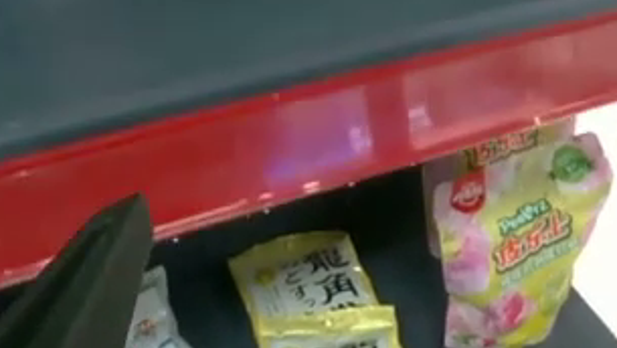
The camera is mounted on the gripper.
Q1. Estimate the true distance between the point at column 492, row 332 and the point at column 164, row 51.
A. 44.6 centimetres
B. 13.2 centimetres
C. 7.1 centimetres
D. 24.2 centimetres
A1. A

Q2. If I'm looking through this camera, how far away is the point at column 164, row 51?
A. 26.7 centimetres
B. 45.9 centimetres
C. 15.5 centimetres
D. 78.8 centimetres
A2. A

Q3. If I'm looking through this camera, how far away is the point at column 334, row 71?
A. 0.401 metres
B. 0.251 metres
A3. B

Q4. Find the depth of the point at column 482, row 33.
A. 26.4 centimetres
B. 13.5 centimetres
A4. A

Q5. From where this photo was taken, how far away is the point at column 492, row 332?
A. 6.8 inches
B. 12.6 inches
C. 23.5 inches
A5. C

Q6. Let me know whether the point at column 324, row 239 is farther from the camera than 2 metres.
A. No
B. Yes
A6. A

